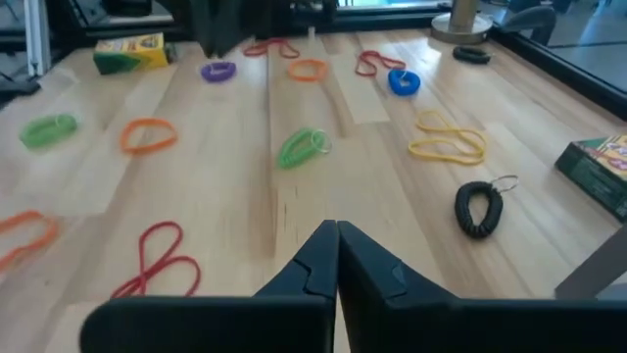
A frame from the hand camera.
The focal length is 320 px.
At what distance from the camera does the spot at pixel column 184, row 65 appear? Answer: 481 mm
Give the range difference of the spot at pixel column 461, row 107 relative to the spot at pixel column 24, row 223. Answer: 122 mm
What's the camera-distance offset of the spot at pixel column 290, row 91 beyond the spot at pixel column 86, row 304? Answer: 210 mm
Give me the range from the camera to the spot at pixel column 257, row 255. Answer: 225 mm
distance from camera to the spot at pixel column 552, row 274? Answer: 209 mm
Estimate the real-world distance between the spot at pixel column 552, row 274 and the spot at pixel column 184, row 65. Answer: 506 mm
